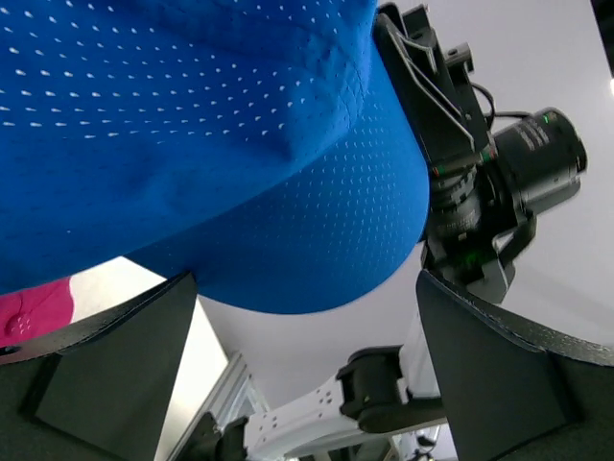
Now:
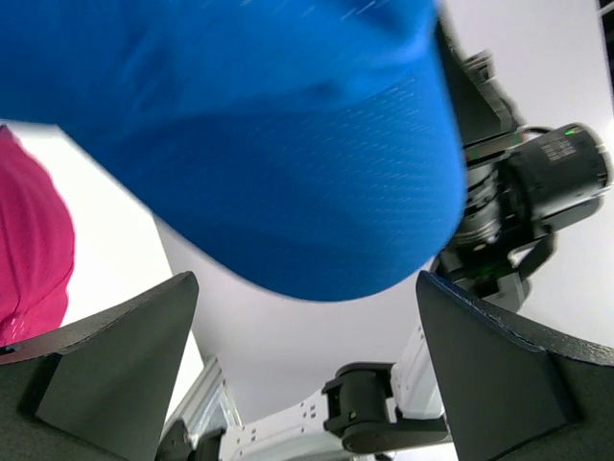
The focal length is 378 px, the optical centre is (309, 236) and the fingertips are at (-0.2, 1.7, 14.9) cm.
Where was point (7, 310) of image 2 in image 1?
[12, 310]
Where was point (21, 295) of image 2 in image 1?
[23, 296]
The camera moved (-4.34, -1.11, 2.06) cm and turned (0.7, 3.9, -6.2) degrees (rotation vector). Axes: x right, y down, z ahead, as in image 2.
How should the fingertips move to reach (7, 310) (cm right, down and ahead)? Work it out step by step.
In image 1: (12, 310)
Lens distortion: small
Without the rotation = (12, 310) rotated by (-0.7, -3.9, 6.2) degrees = (-40, 283)
Shift in x = -40 - 7 = -47 px
Pixels from centre = -40 - 309 = -349 px
Depth = (focal length × move right - pixels from centre × move ahead) / shift = (378 × (-4.34) - (-349) × 2.06) / (-47) = (-1640.52 - (-718.94)) / (-47) = -921.58 / (-47) = 19.6 cm
Right of the camera ≈ -15.9 cm
Down from the camera ≈ 3.9 cm
From the fingertips = (right, down, depth) - fingertips = (-15.9, 3.9, 19.6) - (-0.2, 1.7, 14.9) = (-15.7, 2.2, 4.7) cm
Between the fingers? no
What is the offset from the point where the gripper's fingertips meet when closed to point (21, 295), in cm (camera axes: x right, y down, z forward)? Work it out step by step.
In image 1: (23, 296)
Lens distortion: small
Without the rotation = (23, 296) rotated by (-0.7, -3.9, 6.2) degrees = (-26, 270)
Shift in x = -26 - 21 = -47 px
Pixels from centre = -26 - 309 = -335 px
Depth = (focal length × move right - pixels from centre × move ahead) / shift = (378 × (-4.34) - (-335) × 2.06) / (-47) = (-1640.52 - (-690.1)) / (-47) = -950.42 / (-47) = 20.2 cm
Right of the camera ≈ -15.6 cm
Down from the camera ≈ 3.2 cm
From the fingertips = (right, down, depth) - fingertips = (-15.6, 3.2, 20.2) - (-0.2, 1.7, 14.9) = (-15.4, 1.5, 5.3) cm
Between the fingers? no
